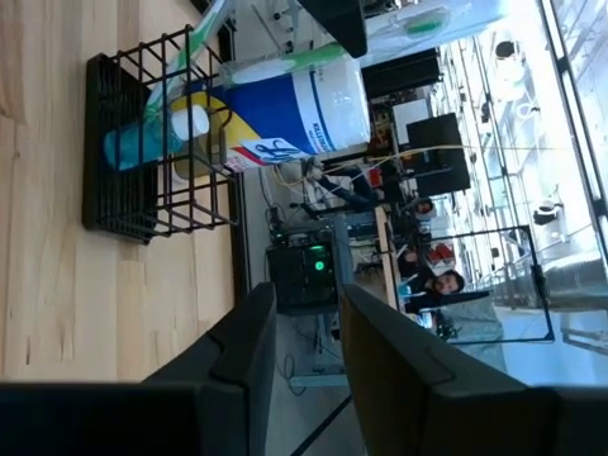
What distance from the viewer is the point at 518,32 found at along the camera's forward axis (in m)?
4.688

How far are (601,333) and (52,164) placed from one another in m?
5.691

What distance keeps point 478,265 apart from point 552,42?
2.482m

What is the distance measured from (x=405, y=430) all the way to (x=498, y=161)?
5.108 meters

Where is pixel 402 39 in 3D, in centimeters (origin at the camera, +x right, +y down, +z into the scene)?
(7.8, -15.2, 33.9)

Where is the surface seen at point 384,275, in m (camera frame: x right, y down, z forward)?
(0.589, 0.354, 3.132)

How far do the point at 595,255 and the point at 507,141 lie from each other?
1.434 metres

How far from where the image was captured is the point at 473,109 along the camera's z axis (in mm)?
4830

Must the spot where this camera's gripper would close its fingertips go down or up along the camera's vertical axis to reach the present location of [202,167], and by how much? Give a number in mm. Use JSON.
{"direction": "up", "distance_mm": 72}

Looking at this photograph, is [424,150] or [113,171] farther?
[424,150]

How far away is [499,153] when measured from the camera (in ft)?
15.345

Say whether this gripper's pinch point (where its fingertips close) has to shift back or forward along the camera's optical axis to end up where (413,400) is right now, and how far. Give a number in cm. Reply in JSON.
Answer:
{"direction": "back", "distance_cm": 4.5}

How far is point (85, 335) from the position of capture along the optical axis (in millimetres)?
295

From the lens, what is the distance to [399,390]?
0.226 ft

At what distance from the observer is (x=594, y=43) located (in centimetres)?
411.0

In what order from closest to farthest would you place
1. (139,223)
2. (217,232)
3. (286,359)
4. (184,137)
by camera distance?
(184,137)
(139,223)
(217,232)
(286,359)

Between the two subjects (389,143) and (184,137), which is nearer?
(184,137)

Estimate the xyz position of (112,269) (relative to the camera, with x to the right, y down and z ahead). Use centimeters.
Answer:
(-16.2, 3.5, 33.2)

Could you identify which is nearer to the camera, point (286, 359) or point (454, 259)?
point (286, 359)

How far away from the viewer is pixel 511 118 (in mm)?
4696

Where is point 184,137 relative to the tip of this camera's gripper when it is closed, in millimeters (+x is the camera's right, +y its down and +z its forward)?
(-93, -89, 200)

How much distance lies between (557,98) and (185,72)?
16.647 ft

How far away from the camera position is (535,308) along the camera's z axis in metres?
3.890

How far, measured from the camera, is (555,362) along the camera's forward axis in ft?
15.912

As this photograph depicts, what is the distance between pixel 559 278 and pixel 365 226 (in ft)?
8.993

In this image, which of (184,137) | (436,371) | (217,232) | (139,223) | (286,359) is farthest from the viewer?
(286,359)

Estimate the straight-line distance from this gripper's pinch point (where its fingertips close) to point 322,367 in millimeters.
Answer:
3558
